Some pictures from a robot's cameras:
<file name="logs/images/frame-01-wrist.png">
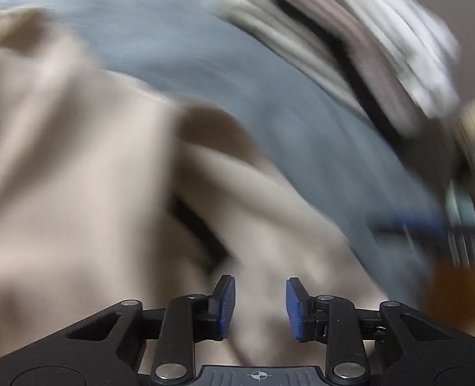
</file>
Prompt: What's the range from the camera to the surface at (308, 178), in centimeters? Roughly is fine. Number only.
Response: 29

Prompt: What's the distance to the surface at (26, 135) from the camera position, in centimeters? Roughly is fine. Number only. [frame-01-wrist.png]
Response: 19

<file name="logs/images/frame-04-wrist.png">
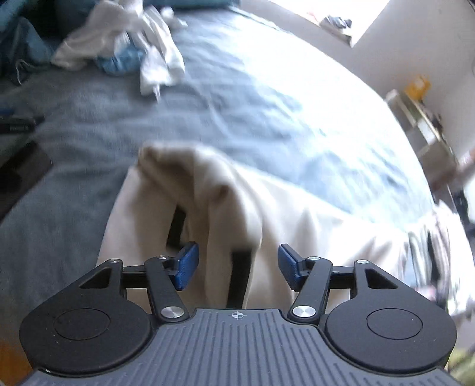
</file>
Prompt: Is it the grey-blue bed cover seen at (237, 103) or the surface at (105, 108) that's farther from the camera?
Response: grey-blue bed cover seen at (237, 103)

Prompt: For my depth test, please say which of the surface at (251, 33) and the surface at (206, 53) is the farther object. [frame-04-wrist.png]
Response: surface at (251, 33)

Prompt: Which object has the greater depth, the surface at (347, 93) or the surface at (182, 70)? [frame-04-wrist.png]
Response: surface at (347, 93)

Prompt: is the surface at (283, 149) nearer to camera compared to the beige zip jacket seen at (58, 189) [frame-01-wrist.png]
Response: No

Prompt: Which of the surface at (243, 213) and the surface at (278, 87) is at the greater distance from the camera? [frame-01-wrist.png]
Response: surface at (278, 87)

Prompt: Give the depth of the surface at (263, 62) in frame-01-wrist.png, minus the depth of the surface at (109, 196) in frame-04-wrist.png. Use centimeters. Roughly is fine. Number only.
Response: 9

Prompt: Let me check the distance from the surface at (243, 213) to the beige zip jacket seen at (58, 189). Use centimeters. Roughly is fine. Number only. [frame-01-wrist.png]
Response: 13

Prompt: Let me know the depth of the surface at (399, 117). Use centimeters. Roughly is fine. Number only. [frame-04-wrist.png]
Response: 168

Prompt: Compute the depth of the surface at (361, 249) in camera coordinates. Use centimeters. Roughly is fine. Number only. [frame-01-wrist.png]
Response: 28

